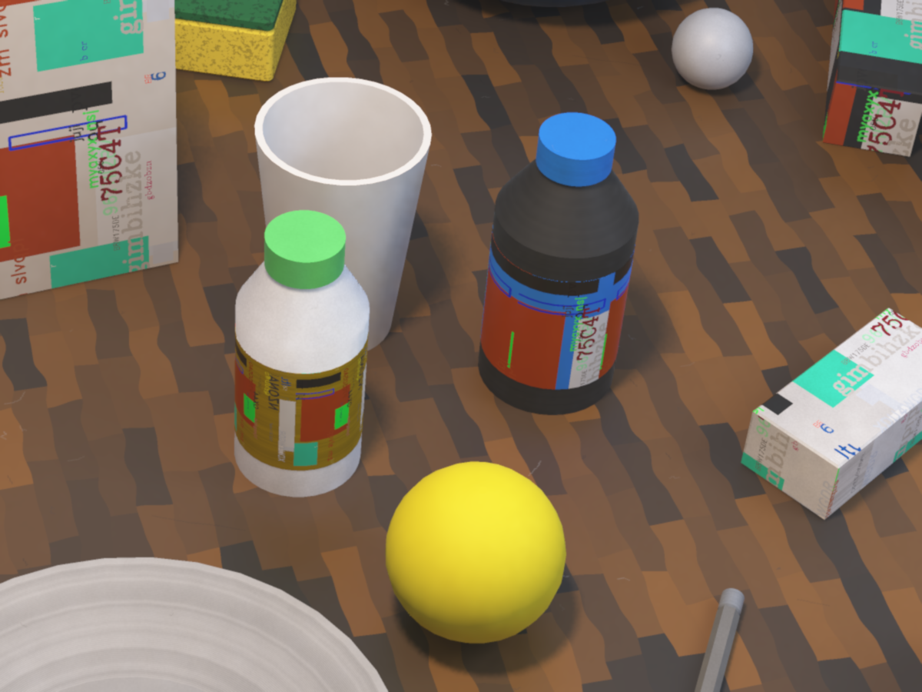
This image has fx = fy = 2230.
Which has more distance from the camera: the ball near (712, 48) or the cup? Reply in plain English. From the camera's viewpoint, the farther of the cup and the ball near (712, 48) is the ball.
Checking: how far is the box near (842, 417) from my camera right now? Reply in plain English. The camera's distance to the box near (842, 417) comes out to 89.7 cm.
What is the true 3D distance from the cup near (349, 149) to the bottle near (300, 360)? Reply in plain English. The Euclidean distance from the cup near (349, 149) to the bottle near (300, 360) measures 13.6 cm.
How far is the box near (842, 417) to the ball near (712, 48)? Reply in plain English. The Euclidean distance from the box near (842, 417) to the ball near (712, 48) measures 25.3 cm.
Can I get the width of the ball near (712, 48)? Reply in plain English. For the ball near (712, 48), the width is 3.9 cm.
